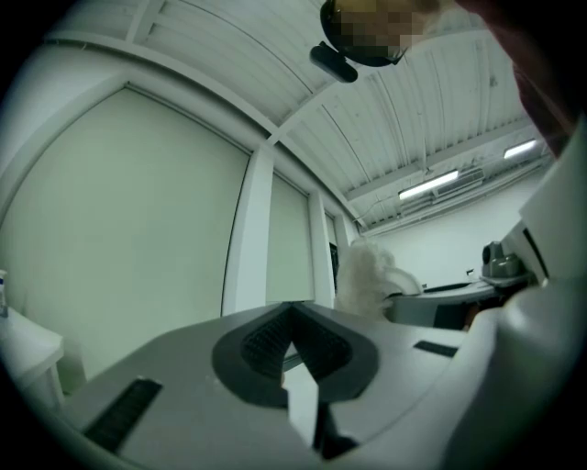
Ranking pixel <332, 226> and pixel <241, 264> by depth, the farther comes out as pixel <332, 226>.
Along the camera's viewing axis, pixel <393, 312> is ten centimetres out.
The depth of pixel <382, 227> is two hundred fifty-one centimetres.
